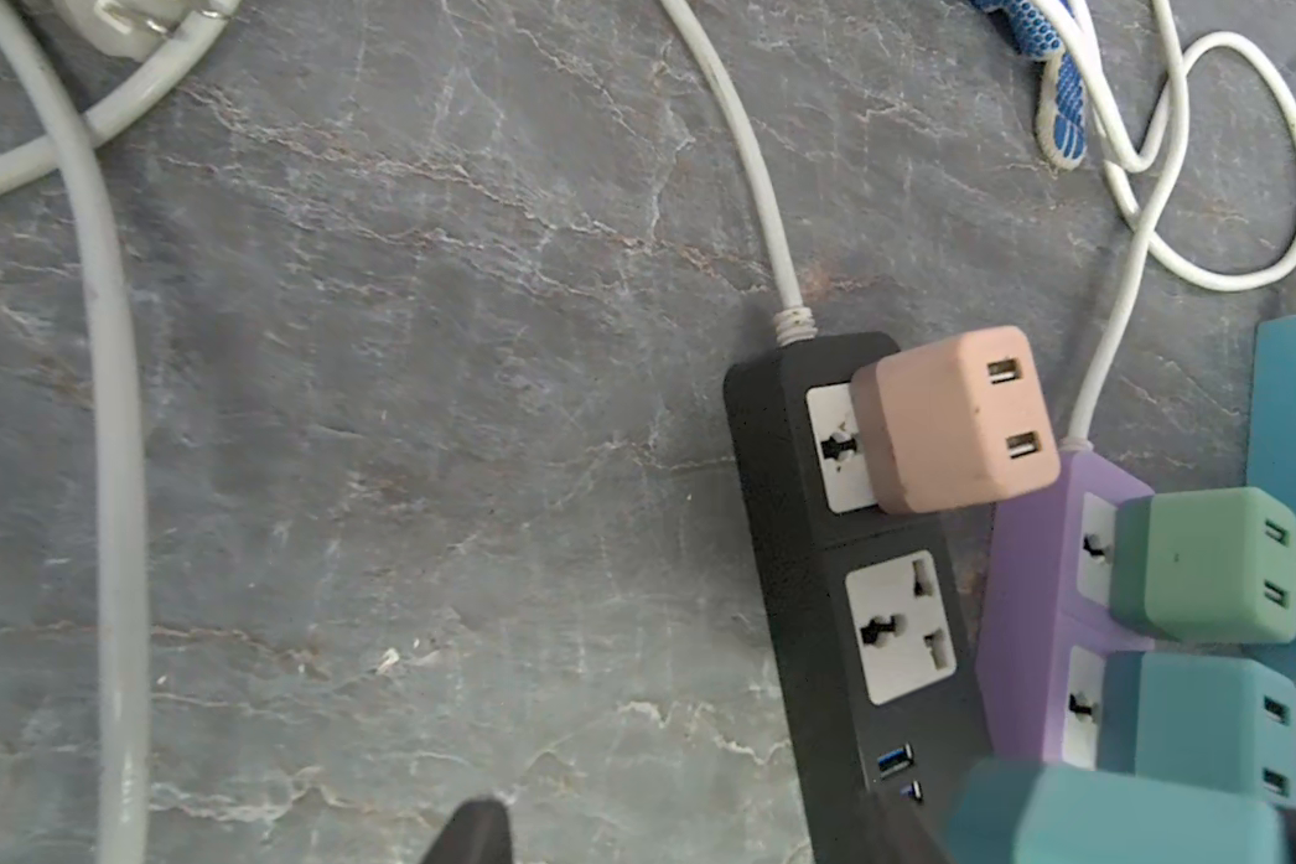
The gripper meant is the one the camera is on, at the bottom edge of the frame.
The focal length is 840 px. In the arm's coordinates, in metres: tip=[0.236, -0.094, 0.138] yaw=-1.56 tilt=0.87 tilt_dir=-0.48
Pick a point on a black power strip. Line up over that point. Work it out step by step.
Black power strip: at (870, 635)
Going straight down, the gripper lands at: (401, 732)
Error right in the image ≈ 0.124 m
Error up in the image ≈ 0.020 m
Image right, in the arm's axes = (cos(yaw), sin(yaw)) = (cos(-1.56), sin(-1.56)) = (0.011, -1.000)
Image up, in the arm's axes = (-sin(yaw), cos(yaw)) = (1.000, 0.011)
Move = error right × image right + error up × image up = 0.124 × (0.011, -1.000) + 0.020 × (1.000, 0.011) = (0.021, -0.124) m
Goal = tip + move = (0.236, -0.094) + (0.021, -0.124) = (0.257, -0.218) m
Length of the move = √(0.021² + (-0.124)²) = 0.126 m
Already lined up (within 0.02 m)? 0.126 ≥ 0.02, so no
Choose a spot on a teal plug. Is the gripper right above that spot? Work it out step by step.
Teal plug: at (1201, 717)
Going straight down, the gripper lands at: (401, 732)
Error right in the image ≈ 0.213 m
Error up in the image ≈ -0.003 m
Image right, in the arm's axes = (cos(yaw), sin(yaw)) = (cos(-1.56), sin(-1.56)) = (0.011, -1.000)
Image up, in the arm's axes = (-sin(yaw), cos(yaw)) = (1.000, 0.011)
Move = error right × image right + error up × image up = 0.213 × (0.011, -1.000) + (-0.003) × (1.000, 0.011) = (-0.001, -0.213) m
Goal = tip + move = (0.236, -0.094) + (-0.001, -0.213) = (0.235, -0.307) m
Length of the move = √((-0.001)² + (-0.213)²) = 0.213 m
Lined up (within 0.02 m)? 0.213 ≥ 0.02, so no
